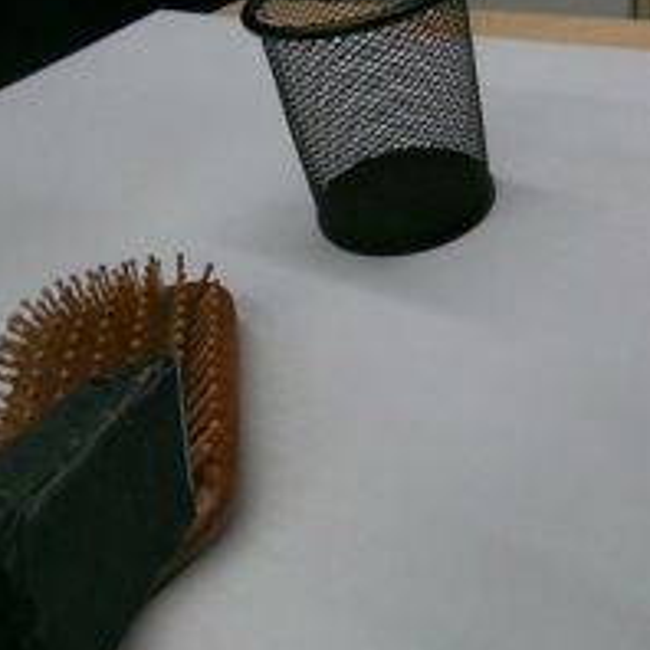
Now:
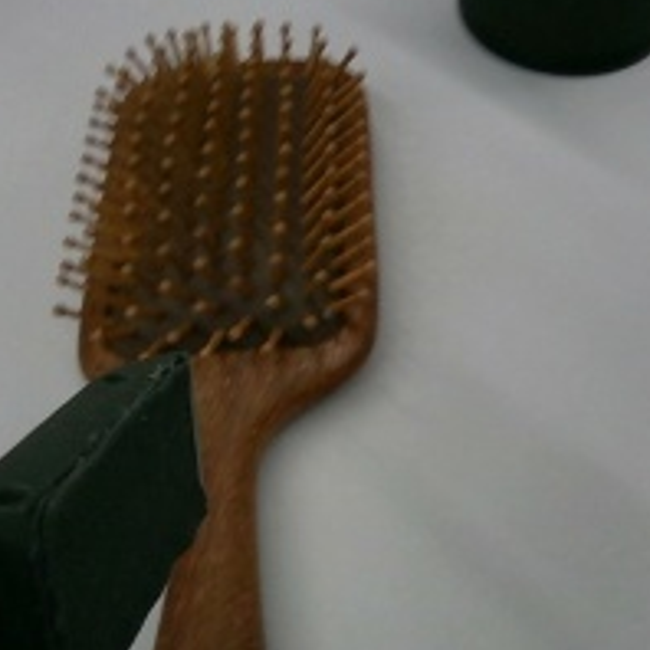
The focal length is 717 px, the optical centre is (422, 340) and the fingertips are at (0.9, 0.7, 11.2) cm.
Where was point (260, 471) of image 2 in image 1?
[133, 640]
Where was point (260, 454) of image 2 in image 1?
[126, 619]
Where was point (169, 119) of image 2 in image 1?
[68, 340]
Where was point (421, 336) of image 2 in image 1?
[289, 487]
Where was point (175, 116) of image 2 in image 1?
[74, 336]
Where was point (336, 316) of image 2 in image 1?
[194, 477]
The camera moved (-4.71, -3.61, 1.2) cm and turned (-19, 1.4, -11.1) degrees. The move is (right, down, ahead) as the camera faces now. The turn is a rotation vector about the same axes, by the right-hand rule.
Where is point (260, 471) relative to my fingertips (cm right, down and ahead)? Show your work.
In image 1: (133, 640)
Lens distortion: small
With the camera's turn undone = (133, 640) rotated by (19, -1.4, 11.1) degrees = (104, 332)
Shift in x = 104 - 260 = -156 px
Pixels from centre = 104 - 422 = -318 px
Depth = (focal length * move right - pixels from centre * move ahead) / shift = (717 * (-4.71) - (-318) * 1.2) / (-156) = (-3377.07 - (-381.6)) / (-156) = -2995.47 / (-156) = 19.2 cm
Right of the camera = (x - centre x) * depth / focal length = (260 - 422) * 19.2 / 717 = -4.3 cm
Down from the camera = (y - centre y) * depth / focal length = (471 - 340) * 19.2 / 717 = 3.5 cm
From the fingertips = (right, down, depth) - fingertips = (-4.3, 3.5, 19.2) - (0.9, 0.7, 11.2) = (-5.2, 2.8, 8.0) cm
Is that point where the fingertips would close? no
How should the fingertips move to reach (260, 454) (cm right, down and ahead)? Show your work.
In image 1: (126, 619)
Lens distortion: small
With the camera's turn undone = (126, 619) rotated by (19, -1.4, 11.1) degrees = (99, 312)
Shift in x = 99 - 260 = -161 px
Pixels from centre = 99 - 422 = -323 px
Depth = (focal length * move right - pixels from centre * move ahead) / shift = (717 * (-4.71) - (-323) * 1.2) / (-161) = (-3377.07 - (-387.6)) / (-161) = -2989.47 / (-161) = 18.6 cm
Right of the camera = (x - centre x) * depth / focal length = (260 - 422) * 18.6 / 717 = -4.2 cm
Down from the camera = (y - centre y) * depth / focal length = (454 - 340) * 18.6 / 717 = 3.0 cm
From the fingertips = (right, down, depth) - fingertips = (-4.2, 3.0, 18.6) - (0.9, 0.7, 11.2) = (-5.1, 2.3, 7.4) cm
Is that point where the fingertips would close? no
